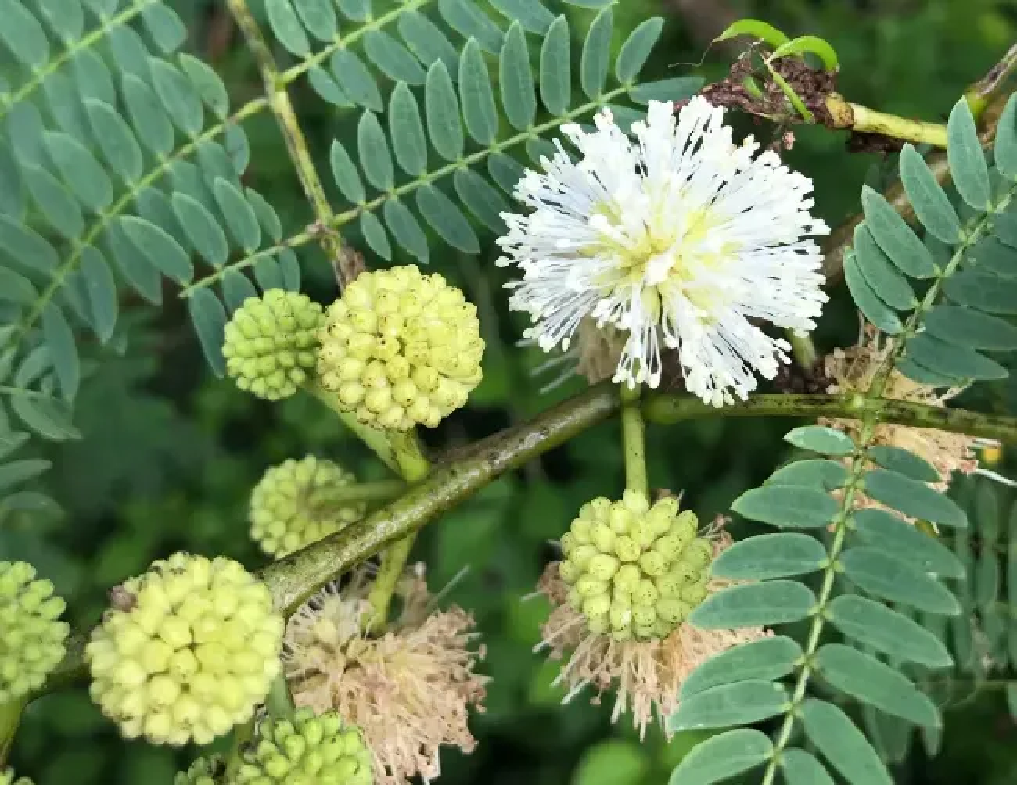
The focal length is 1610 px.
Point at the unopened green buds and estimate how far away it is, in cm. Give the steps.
Position in the image: (634, 566)
Edge pixels: (562, 544), (704, 587)
Span in pixels = sqrt((704 - 562)^2 + (587 - 544)^2) = 148 px
Actual span: about 1.0 cm
Depth = focal length * actual span / span in pixels = 1610 * 1.0 / 148 = 10.9 cm
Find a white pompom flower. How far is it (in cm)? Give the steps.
Position in the image: (670, 247)
Edge pixels: (517, 197), (823, 297)
Span in pixels = sqrt((823 - 517)^2 + (297 - 197)^2) = 322 px
Actual span: about 2.3 cm
Depth = focal length * actual span / span in pixels = 1610 * 2.3 / 322 = 11.5 cm
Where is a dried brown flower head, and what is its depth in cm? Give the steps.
Position in the image: (631, 657)
Edge pixels: (537, 648), (769, 634)
Span in pixels = sqrt((769 - 537)^2 + (648 - 634)^2) = 232 px
Actual span: about 1.7 cm
Depth = focal length * actual span / span in pixels = 1610 * 1.7 / 232 = 11.8 cm
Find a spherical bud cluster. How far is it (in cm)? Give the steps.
Position in the image: (185, 651)
Edge pixels: (110, 718), (262, 584)
Span in pixels = sqrt((262 - 110)^2 + (718 - 584)^2) = 203 px
Actual span: about 1.2 cm
Depth = focal length * actual span / span in pixels = 1610 * 1.2 / 203 = 9.5 cm
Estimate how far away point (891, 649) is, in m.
0.101
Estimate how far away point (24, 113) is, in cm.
12.6
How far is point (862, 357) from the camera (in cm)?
12.3
